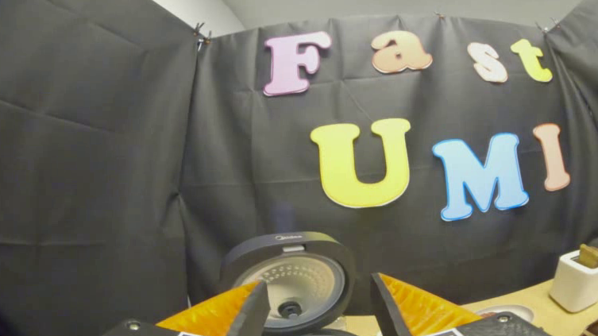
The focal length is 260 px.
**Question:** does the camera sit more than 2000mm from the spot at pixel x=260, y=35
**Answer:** no

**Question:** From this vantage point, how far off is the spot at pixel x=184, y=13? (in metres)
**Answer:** approximately 1.677m

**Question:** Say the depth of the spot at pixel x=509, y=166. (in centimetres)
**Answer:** approximately 67.9cm

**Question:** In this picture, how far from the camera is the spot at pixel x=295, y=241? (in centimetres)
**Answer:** approximately 35.2cm

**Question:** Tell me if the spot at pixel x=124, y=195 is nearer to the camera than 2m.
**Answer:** yes

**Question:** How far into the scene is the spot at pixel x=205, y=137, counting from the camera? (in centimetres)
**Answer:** approximately 98.4cm

